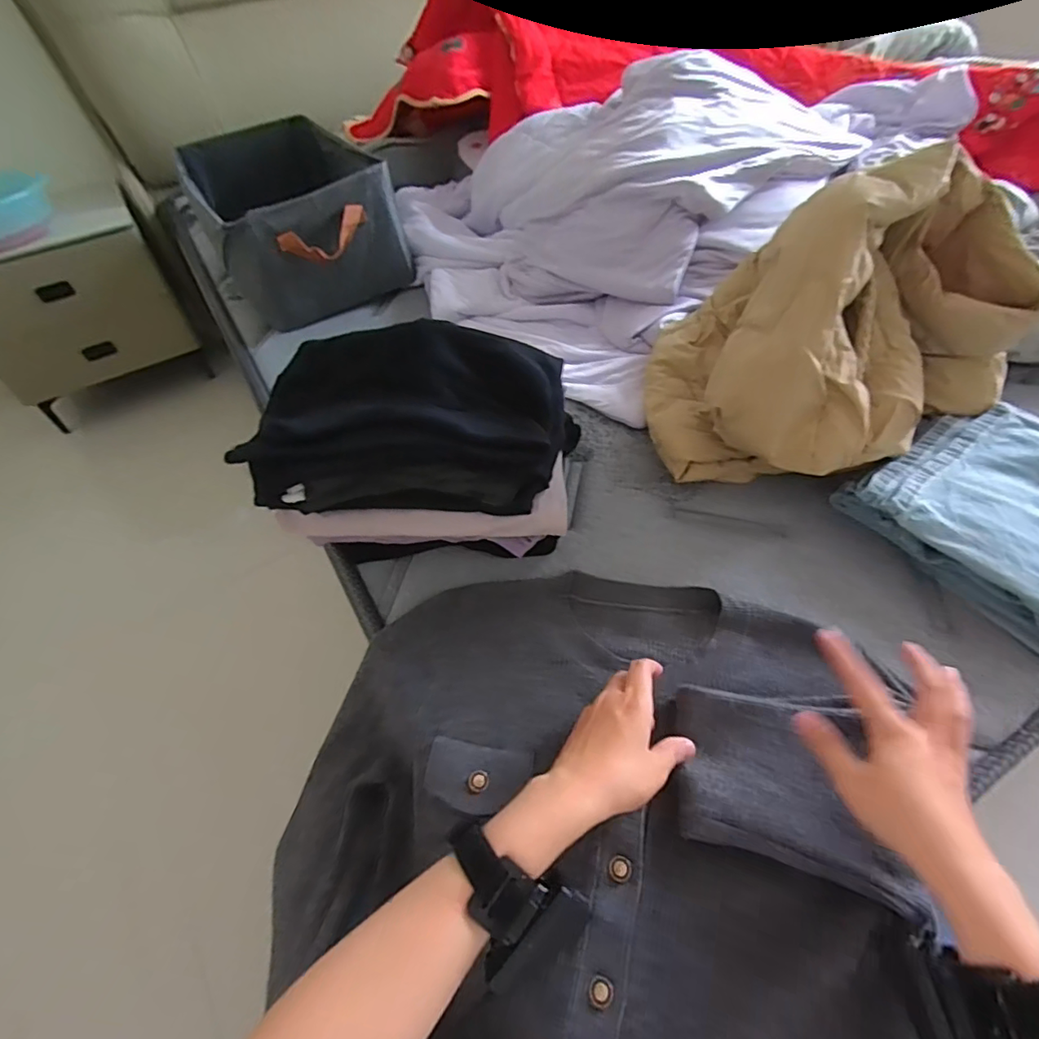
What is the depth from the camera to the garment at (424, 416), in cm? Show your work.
Edge pixels: (233, 448), (571, 452)
True span across the line of sight ≈ 33.7 cm
Span in pixels = √((571 - 233)² + (452 - 448)²) = 338 px
Focal length ≈ 540 px
Depth = focal length · true span / span in pixels = 540 · 33.7 / 338 = 53.8 cm
